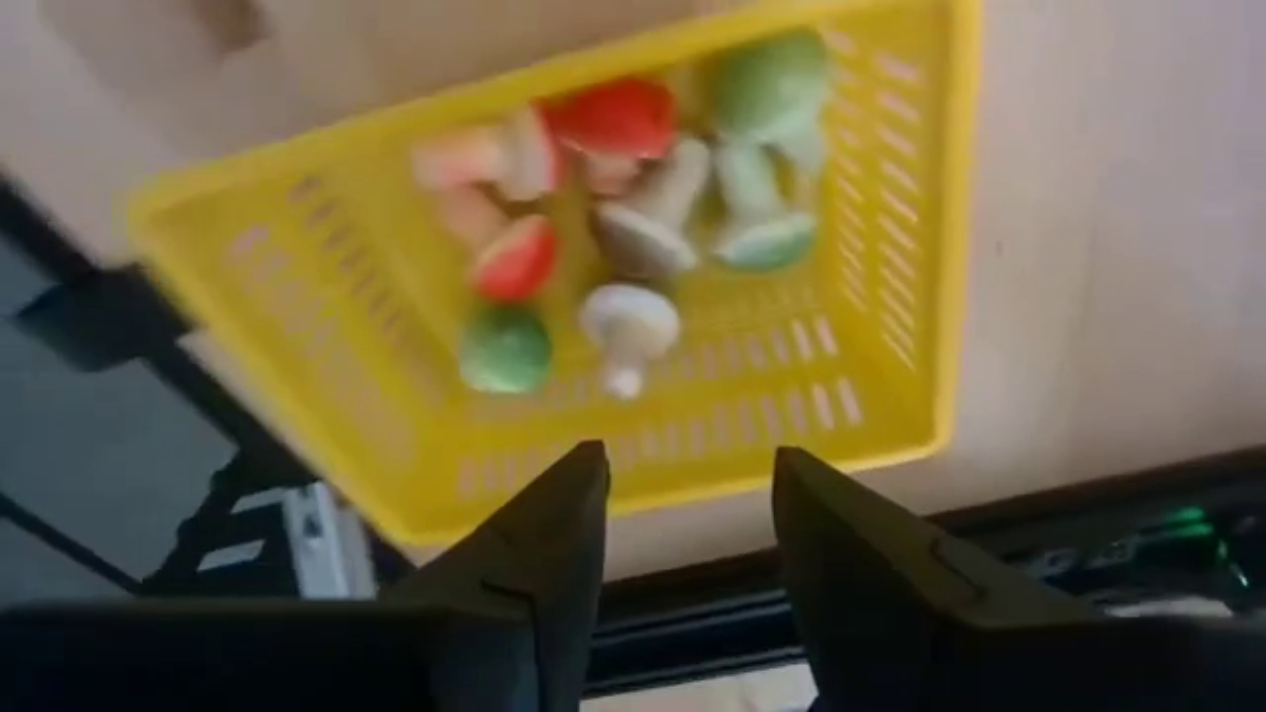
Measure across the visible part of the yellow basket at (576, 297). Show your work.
Actual size ≈ 15.2 cm
Edge pixels: (215, 344), (963, 207)
Apparent size = √((963 - 215)² + (344 - 207)²) = 760 px
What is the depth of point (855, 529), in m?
0.07
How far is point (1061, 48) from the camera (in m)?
0.15
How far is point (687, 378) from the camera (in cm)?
19.7
